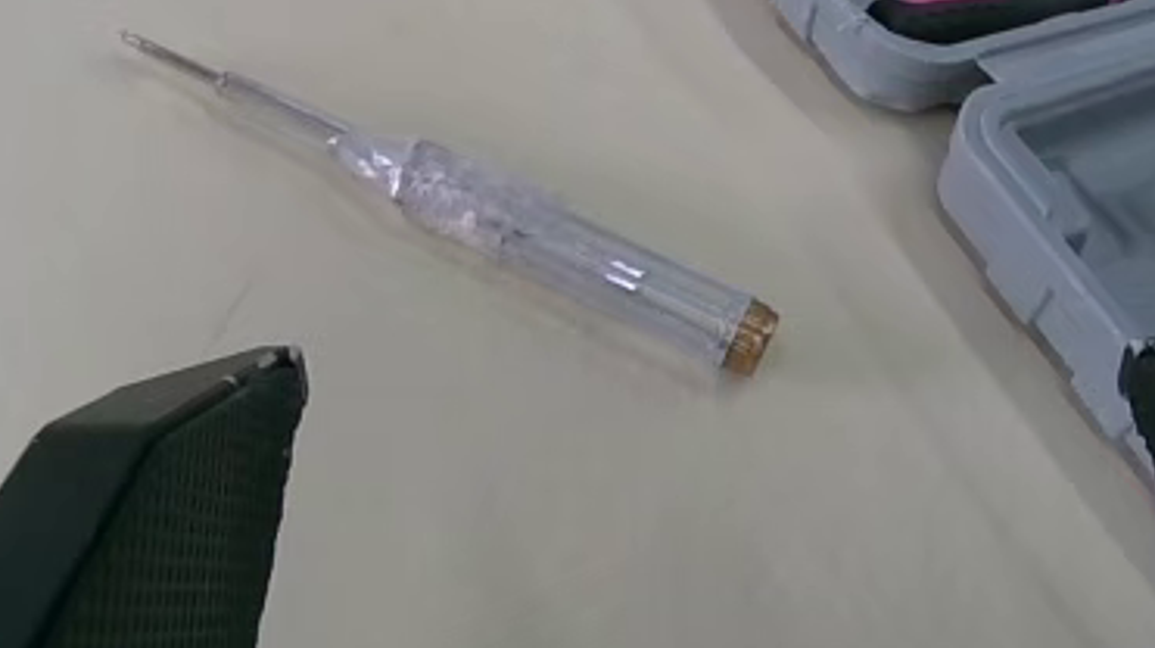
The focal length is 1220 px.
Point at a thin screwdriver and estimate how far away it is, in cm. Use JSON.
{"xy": [449, 191], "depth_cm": 21.7}
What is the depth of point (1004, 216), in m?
0.215
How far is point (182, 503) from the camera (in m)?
0.077
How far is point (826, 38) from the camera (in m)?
0.246
